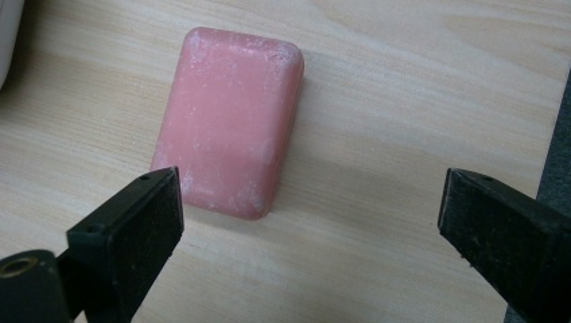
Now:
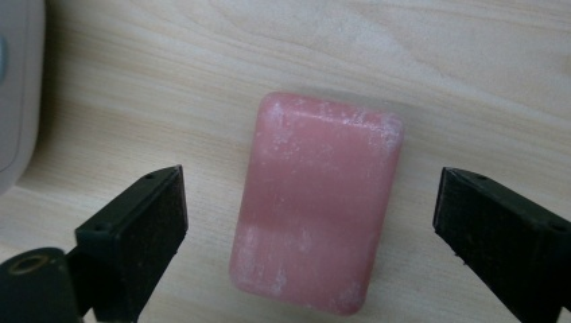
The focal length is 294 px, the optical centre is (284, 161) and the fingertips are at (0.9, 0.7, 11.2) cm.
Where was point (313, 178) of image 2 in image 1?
[220, 90]
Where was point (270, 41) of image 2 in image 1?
[209, 3]
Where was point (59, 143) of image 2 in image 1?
[27, 86]
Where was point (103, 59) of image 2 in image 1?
[73, 17]
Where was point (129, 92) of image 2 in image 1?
[91, 43]
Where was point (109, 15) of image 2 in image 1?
out of view
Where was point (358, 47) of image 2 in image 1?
[281, 8]
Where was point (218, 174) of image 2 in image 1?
[158, 112]
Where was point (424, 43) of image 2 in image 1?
[335, 5]
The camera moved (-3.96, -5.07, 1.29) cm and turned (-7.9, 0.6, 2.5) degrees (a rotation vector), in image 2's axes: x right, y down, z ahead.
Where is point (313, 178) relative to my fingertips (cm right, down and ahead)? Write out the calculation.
In image 1: (220, 90)
Lens distortion: small
Corrected for the turn = (220, 90) rotated by (7.9, -0.6, -2.5) degrees = (210, 48)
Shift in y = 48 − 178 = -130 px
Pixels from centre = 48 − 161 = -113 px
Depth = (focal length × move down − pixels from centre × move ahead) / shift = (294 × (-5.07) − (-113) × 1.29) / (-130) = (-1490.58 − (-145.77)) / (-130) = -1344.81 / (-130) = 10.3 cm
Right of the camera = (x − centre x) × depth / focal length = (313 − 284) × 10.3 / 294 = 1.0 cm
Down from the camera = (y − centre y) × depth / focal length = (178 − 161) × 10.3 / 294 = 0.6 cm
Offset = (right, down, depth) − fingertips = (1.0, 0.6, 10.3) − (0.9, 0.7, 11.2) = (0.1, -0.1, -0.9) cm
Between the fingers? yes
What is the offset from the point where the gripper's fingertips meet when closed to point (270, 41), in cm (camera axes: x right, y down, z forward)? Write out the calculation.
In image 1: (209, 3)
Lens distortion: small
Corrected for the turn = (209, 3) rotated by (7.9, -0.6, -2.5) degrees = (190, -50)
Shift in y = -50 − 41 = -91 px
Pixels from centre = -50 − 161 = -211 px
Depth = (focal length × move down − pixels from centre × move ahead) / shift = (294 × (-5.07) − (-211) × 1.29) / (-91) = (-1490.58 − (-272.19)) / (-91) = -1218.39 / (-91) = 13.4 cm
Right of the camera = (x − centre x) × depth / focal length = (270 − 284) × 13.4 / 294 = -0.6 cm
Down from the camera = (y − centre y) × depth / focal length = (41 − 161) × 13.4 / 294 = -5.5 cm
Offset = (right, down, depth) − fingertips = (-0.6, -5.5, 13.4) − (0.9, 0.7, 11.2) = (-1.5, -6.2, 2.2) cm
Between the fingers? no
